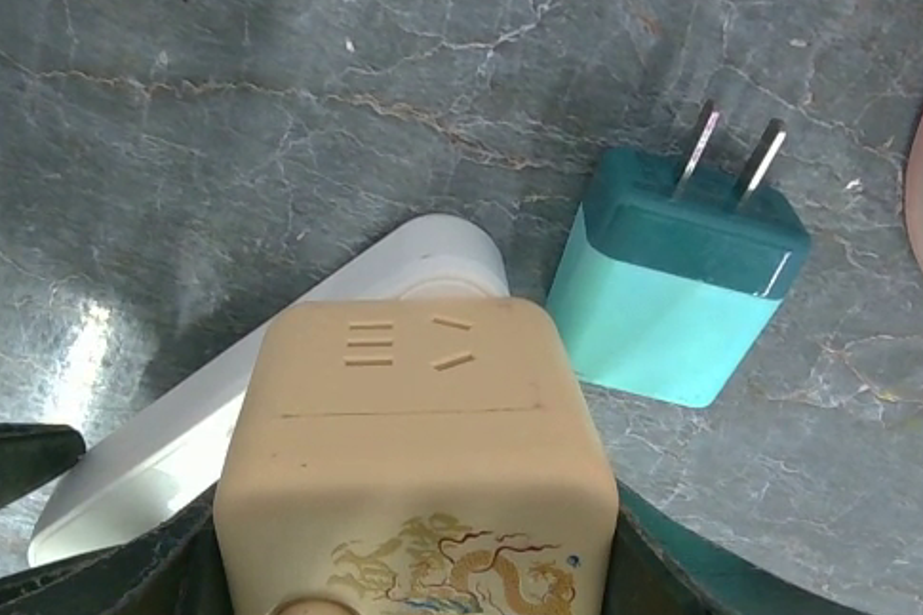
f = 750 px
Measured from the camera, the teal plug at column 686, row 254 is 14.0 cm away.
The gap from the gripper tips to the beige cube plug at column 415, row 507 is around 5.2 cm.
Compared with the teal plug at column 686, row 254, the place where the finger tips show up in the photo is lower.
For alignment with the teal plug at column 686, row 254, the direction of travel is right.
